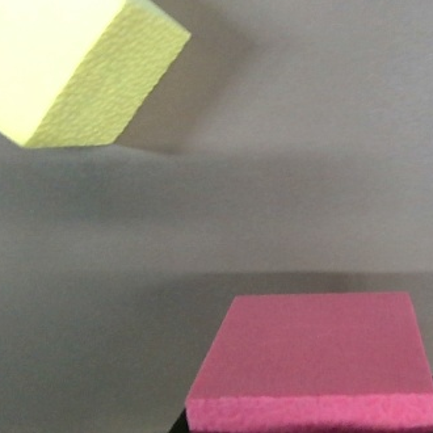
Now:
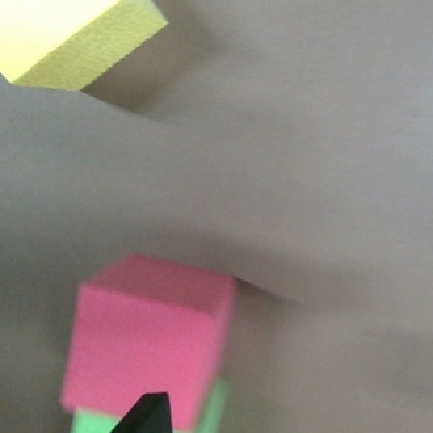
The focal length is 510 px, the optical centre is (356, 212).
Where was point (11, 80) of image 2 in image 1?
[22, 143]
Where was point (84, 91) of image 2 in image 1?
[118, 143]
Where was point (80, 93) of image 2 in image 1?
[114, 147]
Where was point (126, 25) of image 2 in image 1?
[142, 43]
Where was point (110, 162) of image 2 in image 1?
[168, 217]
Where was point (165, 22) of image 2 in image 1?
[188, 34]
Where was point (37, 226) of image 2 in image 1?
[106, 314]
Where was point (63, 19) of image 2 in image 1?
[62, 48]
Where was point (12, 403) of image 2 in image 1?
out of view
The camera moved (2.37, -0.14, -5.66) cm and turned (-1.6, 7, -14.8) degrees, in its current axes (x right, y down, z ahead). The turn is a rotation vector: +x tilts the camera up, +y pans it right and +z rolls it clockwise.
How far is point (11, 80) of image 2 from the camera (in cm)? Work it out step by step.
Same point in image 1: (22, 143)
Lens distortion: too large to triangulate
Depth by eye ≈ 20.0 cm
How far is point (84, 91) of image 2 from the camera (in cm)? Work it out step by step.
Same point in image 1: (118, 143)
Lens distortion: small
With the camera's turn undone = (118, 143) rotated by (1.6, -7, 14.8) degrees = (66, 52)
Parallax in y = 52 − 91 = -39 px
Pixels from centre = 52 − 212 = -160 px
Depth = (focal length × move down − pixels from centre × move ahead) / parallax = (510 × (-0.14) − (-160) × (-5.66)) / (-39) = (-71.4 − 905.6) / (-39) = -977 / (-39) = 25.1 cm
